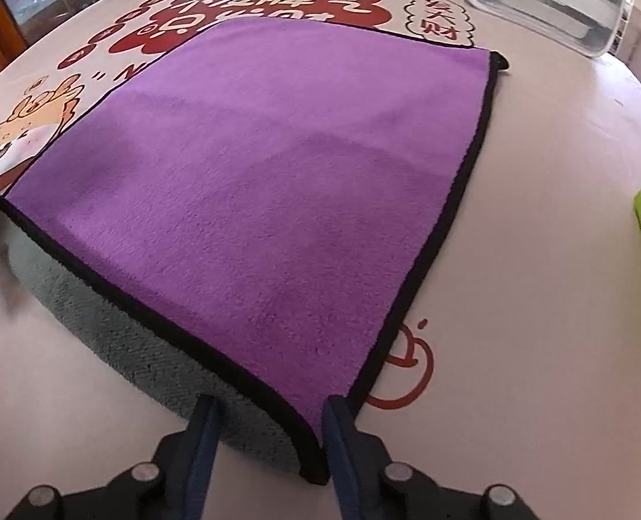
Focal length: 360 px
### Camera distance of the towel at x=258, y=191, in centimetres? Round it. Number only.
18

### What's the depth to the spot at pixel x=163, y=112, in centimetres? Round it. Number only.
23

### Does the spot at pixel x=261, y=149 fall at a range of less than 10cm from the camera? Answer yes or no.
no

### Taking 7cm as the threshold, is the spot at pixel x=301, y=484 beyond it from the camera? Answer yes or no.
yes

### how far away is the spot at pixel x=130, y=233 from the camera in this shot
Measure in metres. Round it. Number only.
0.17

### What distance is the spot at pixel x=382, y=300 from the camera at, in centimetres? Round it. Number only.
15

